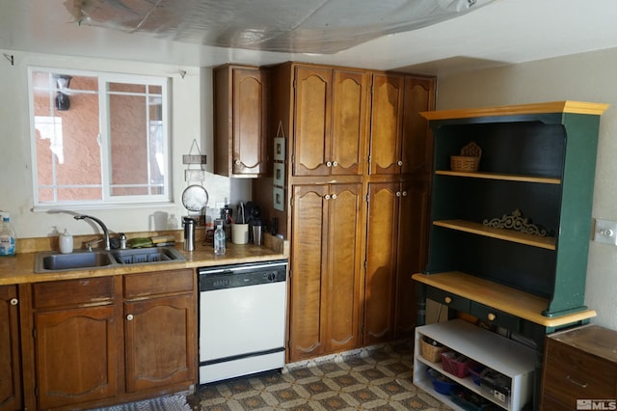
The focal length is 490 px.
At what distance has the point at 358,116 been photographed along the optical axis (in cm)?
347

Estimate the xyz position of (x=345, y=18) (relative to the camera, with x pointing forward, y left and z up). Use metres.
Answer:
(1.63, -0.12, 0.62)

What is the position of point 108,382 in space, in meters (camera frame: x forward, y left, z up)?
(2.88, 1.17, -1.03)

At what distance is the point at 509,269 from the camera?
10.4 feet

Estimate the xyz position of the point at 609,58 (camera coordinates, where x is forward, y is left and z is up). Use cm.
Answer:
(265, -162, 79)

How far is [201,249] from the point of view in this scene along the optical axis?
3361mm

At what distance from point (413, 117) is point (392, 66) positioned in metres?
0.51

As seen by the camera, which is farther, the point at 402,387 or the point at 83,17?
the point at 402,387

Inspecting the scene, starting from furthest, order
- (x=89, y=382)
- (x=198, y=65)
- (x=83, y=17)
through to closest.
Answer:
(x=198, y=65)
(x=89, y=382)
(x=83, y=17)

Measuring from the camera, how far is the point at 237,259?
3133mm

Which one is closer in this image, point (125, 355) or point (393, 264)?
point (125, 355)

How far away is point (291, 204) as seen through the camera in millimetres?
3305

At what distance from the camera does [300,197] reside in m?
3.33

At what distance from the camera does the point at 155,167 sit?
3535mm

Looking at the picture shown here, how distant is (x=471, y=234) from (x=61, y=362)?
2704 mm

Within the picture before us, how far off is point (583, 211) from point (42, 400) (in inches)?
123

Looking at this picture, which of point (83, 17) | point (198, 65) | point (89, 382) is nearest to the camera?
point (83, 17)

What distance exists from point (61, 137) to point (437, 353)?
2.86m

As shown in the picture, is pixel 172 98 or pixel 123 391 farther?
pixel 172 98

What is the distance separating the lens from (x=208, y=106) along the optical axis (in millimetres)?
3553

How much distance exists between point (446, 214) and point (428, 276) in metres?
0.45

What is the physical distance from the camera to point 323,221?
135 inches

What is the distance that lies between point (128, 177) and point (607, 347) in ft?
10.00
